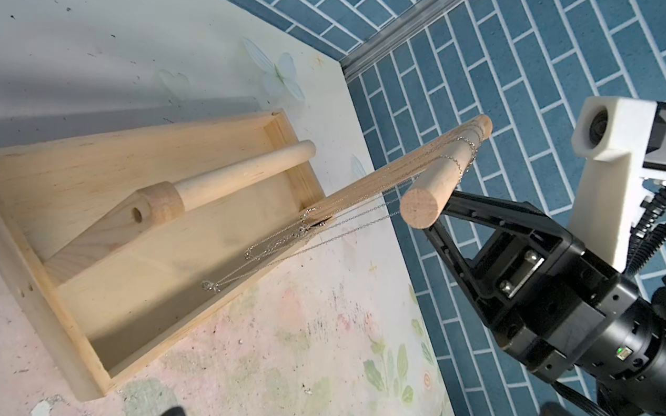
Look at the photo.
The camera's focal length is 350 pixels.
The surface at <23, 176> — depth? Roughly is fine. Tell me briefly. Maybe 26 cm.
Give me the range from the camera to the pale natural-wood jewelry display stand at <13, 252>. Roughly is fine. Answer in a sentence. It's roughly 22 cm from the lens.
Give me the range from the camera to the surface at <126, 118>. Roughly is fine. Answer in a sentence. I'd say 33 cm.
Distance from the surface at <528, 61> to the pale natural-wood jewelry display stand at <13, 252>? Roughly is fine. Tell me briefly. Close to 67 cm.
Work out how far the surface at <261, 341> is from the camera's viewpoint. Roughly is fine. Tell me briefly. Roughly 36 cm.
